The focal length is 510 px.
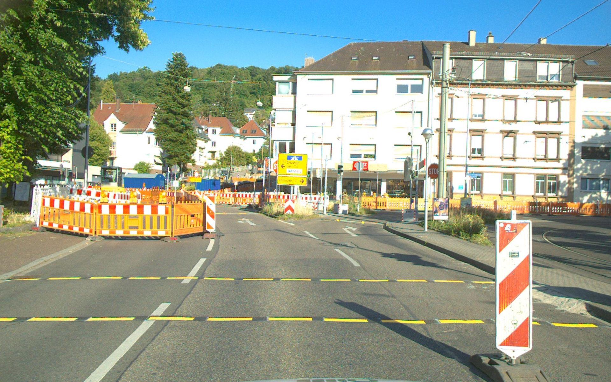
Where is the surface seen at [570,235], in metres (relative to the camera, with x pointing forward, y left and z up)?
(21.73, -10.99, -1.91)

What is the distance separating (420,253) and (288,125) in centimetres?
3920

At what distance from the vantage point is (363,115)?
4901cm

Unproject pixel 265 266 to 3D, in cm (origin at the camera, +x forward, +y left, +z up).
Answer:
(1033, 90, -150)

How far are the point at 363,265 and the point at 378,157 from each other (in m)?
38.5

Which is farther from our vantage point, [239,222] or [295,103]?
[295,103]

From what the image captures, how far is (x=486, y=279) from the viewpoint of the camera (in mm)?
9307

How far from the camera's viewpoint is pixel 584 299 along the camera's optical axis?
724 cm

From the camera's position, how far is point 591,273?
435 inches

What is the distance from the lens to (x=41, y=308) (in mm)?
6554

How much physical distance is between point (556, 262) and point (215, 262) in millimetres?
8313

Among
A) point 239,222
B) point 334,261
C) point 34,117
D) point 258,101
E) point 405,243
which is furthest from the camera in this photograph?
point 258,101

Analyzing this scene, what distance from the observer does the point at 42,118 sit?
16843 millimetres

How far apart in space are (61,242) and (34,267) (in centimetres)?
378

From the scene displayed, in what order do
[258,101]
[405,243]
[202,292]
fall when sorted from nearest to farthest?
1. [202,292]
2. [405,243]
3. [258,101]

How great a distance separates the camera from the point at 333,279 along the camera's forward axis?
8914mm

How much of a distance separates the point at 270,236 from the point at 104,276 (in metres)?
8.55

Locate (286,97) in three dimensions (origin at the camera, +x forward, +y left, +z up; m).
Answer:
(50.73, 2.37, 8.53)

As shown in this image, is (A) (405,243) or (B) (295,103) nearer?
(A) (405,243)

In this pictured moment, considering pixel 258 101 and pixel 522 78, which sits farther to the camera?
pixel 522 78

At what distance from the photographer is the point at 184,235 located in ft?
55.3

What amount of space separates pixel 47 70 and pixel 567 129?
147 feet

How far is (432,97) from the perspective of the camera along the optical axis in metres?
47.8
